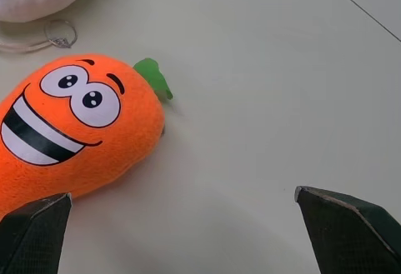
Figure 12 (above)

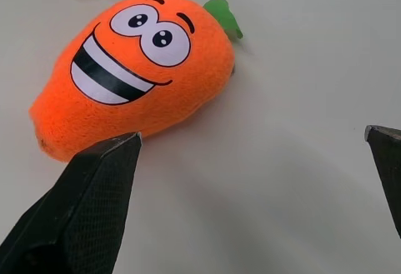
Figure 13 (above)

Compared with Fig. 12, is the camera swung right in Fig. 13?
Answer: No.
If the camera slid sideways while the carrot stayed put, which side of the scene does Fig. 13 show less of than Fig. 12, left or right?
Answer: Right.
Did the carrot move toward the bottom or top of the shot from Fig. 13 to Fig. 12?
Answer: Bottom.
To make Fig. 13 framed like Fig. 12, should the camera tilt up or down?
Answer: Up.
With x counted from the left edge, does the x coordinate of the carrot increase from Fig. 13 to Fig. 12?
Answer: No.
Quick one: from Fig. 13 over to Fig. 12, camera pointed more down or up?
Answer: Up.
